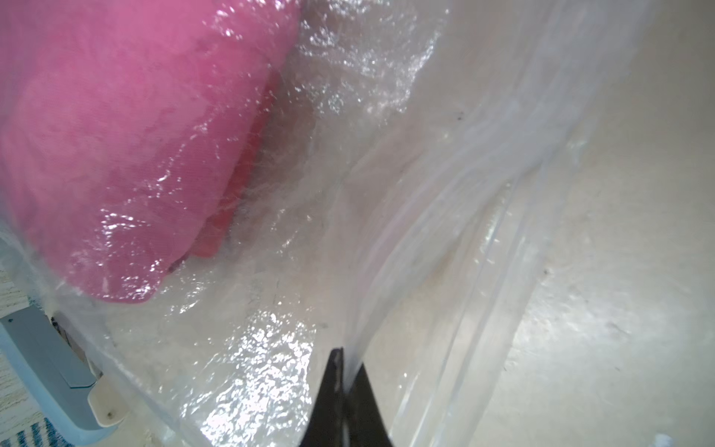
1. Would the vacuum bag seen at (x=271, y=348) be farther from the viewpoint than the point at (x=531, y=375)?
Yes
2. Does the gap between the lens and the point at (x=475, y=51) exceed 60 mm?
Yes
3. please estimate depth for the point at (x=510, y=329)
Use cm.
12.6 cm
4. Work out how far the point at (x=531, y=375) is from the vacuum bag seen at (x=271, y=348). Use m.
0.160 m
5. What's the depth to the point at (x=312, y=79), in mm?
135 mm
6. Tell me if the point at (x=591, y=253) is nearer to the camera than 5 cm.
No
